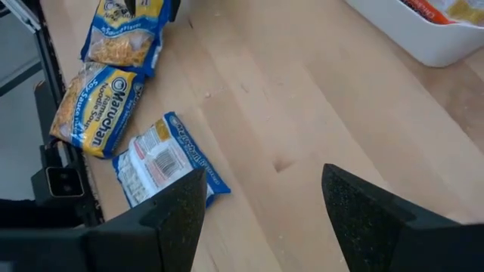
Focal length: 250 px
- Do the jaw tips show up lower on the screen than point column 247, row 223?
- No.
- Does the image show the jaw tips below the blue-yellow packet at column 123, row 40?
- Yes.
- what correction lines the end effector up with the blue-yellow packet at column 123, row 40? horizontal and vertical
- Approximately 182 mm to the left and 62 mm up.
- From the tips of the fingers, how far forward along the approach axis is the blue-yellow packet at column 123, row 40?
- It's 284 mm.
